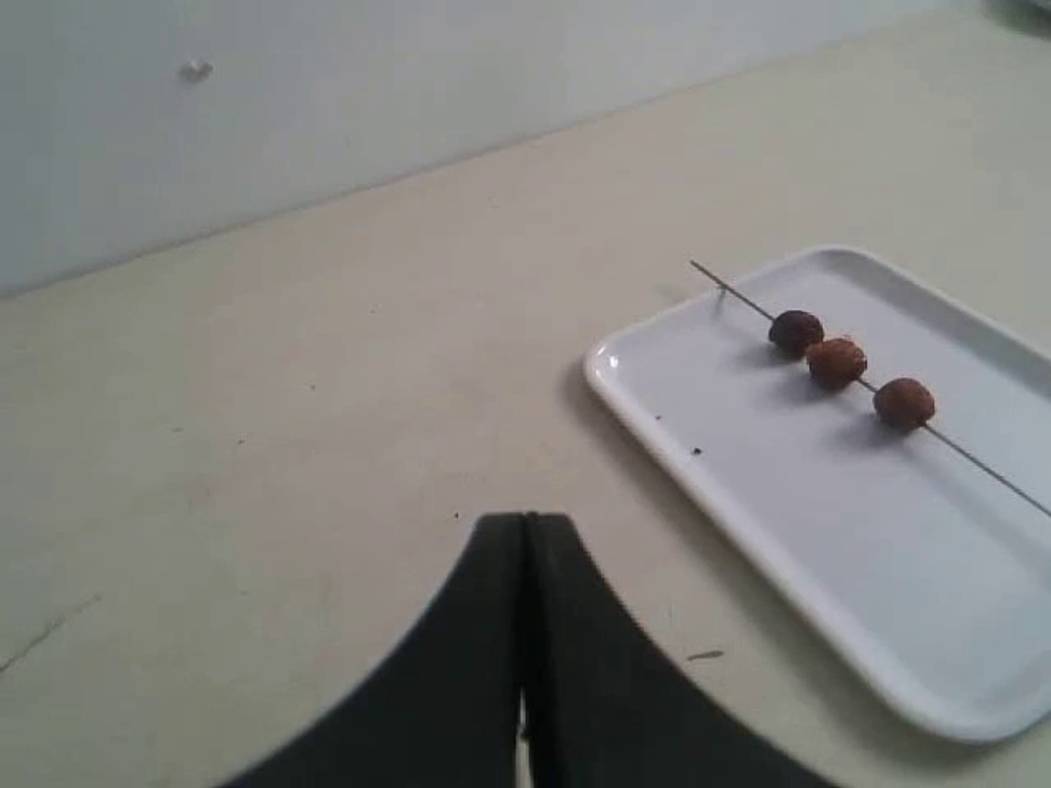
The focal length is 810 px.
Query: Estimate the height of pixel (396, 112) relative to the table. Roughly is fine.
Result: About 6 centimetres.
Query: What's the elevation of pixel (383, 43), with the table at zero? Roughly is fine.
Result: About 11 centimetres.
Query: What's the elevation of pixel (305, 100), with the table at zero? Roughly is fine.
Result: About 8 centimetres.
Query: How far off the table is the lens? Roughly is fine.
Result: About 30 centimetres.
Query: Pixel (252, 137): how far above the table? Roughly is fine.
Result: About 7 centimetres.
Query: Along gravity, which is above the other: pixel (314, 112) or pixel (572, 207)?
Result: Pixel (314, 112).
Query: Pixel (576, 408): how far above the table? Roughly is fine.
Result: About 0 centimetres.
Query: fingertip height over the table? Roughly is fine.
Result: About 20 centimetres.
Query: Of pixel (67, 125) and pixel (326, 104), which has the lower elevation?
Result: Pixel (326, 104).
